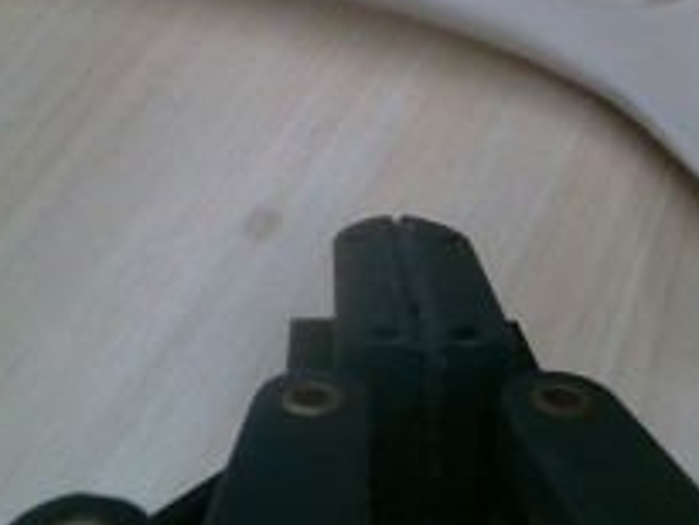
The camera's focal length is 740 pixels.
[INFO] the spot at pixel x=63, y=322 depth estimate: 12.5 centimeters.
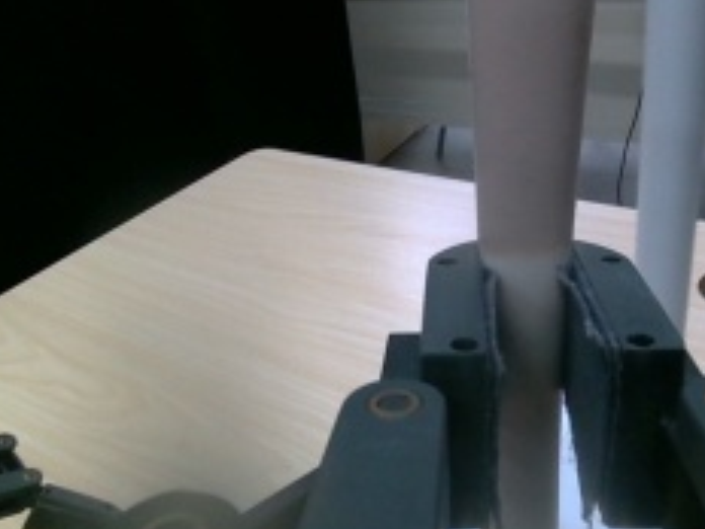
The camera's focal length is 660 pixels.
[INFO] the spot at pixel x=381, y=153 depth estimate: 236.7 centimeters.
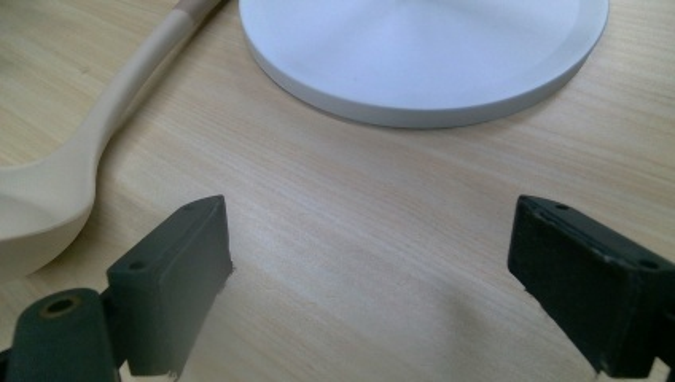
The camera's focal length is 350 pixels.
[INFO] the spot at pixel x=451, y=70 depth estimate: 16.8 centimeters.
